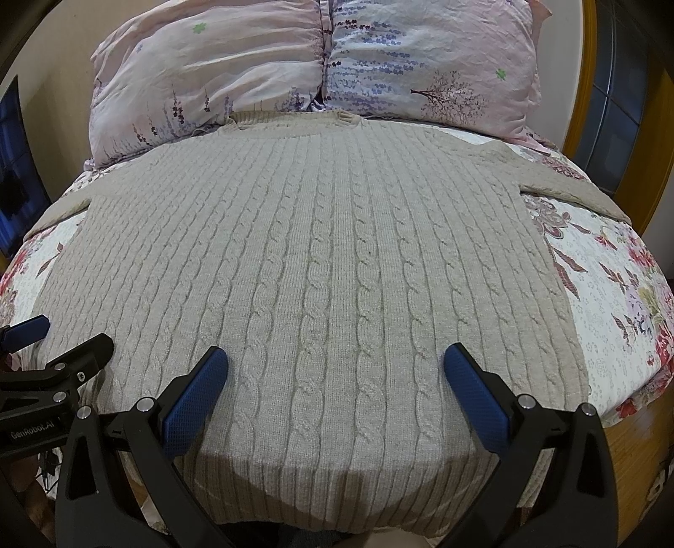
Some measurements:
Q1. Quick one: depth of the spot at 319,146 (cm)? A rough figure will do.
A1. 25 cm.

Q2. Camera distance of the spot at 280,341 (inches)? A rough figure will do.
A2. 5 in.

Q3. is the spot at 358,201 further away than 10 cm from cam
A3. Yes.

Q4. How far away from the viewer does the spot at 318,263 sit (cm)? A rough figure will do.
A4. 15 cm.

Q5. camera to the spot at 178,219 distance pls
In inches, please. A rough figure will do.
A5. 7 in.

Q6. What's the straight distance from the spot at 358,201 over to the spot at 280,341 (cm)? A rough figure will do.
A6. 12 cm.

